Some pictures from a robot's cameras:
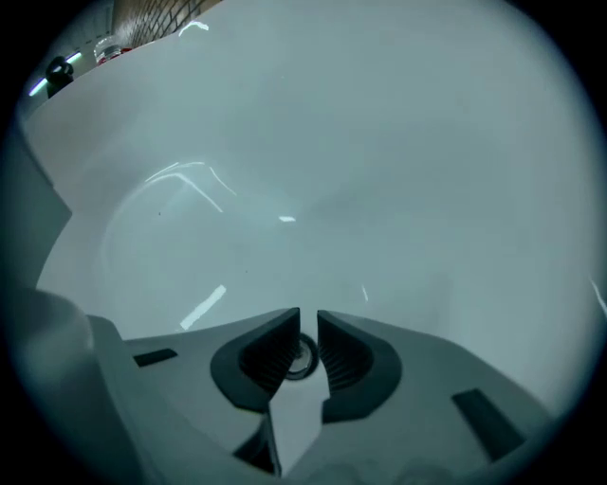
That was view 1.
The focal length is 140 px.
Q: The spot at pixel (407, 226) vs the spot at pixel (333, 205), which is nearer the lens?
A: The spot at pixel (407, 226).
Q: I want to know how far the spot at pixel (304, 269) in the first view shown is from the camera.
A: Approximately 17.8 cm.
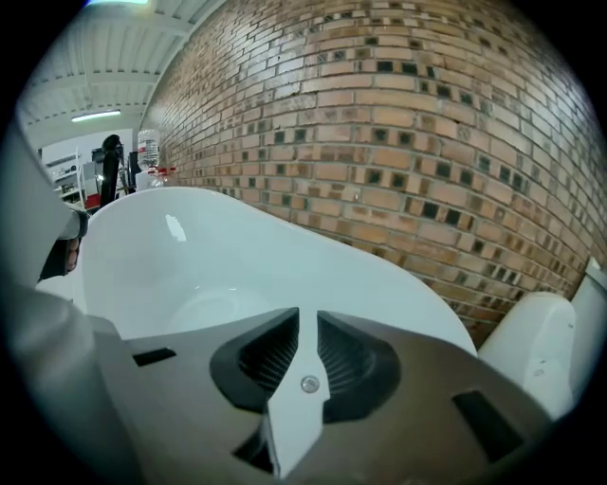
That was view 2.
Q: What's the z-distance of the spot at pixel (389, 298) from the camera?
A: Approximately 36.6 cm.
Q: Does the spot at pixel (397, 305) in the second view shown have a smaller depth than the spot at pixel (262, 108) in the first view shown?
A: No.
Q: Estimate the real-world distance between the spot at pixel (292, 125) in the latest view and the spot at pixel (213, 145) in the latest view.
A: Approximately 54.4 cm.
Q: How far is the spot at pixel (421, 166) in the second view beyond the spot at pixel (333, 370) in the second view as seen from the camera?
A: Approximately 22.0 cm.
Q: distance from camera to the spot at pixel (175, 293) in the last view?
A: Approximately 56.6 cm.
